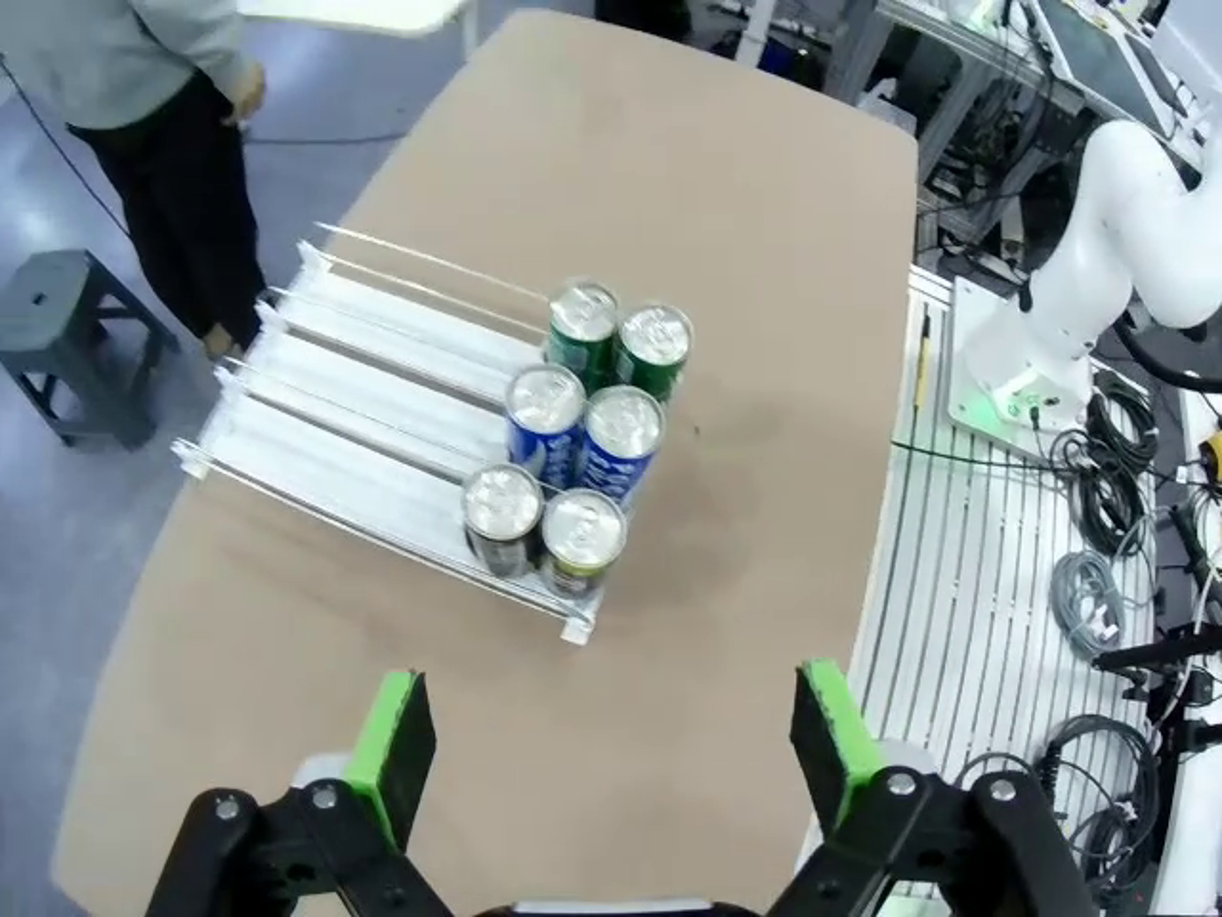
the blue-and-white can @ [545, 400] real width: 4.6 cm
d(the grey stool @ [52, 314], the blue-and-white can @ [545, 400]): 131.3 cm
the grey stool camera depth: 106.5 cm
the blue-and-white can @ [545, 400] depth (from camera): 44.6 cm
